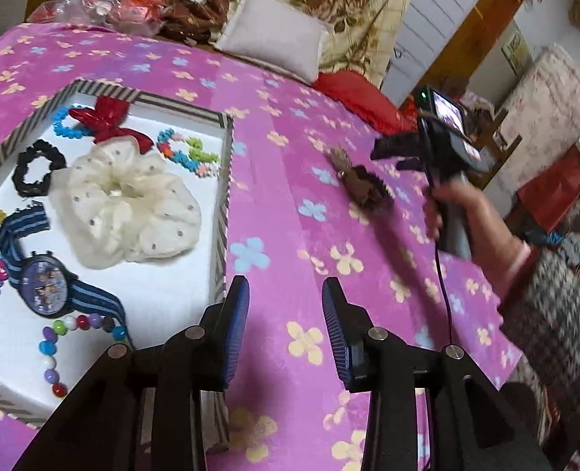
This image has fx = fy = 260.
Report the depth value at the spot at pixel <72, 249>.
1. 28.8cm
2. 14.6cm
2. 14.6cm
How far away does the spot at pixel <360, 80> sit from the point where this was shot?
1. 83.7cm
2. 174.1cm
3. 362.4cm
1. 83.7cm
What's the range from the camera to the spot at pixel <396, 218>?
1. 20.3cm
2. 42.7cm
2. 42.7cm
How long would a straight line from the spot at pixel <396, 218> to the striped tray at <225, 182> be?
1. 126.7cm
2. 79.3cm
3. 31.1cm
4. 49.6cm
3. 31.1cm
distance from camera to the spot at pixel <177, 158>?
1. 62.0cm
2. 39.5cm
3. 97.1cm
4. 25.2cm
4. 25.2cm
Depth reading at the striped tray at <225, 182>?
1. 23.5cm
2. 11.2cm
1. 23.5cm
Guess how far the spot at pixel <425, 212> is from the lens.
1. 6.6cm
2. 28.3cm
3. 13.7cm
2. 28.3cm
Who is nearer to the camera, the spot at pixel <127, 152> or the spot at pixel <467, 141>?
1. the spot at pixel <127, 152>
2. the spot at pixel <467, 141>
1. the spot at pixel <127, 152>
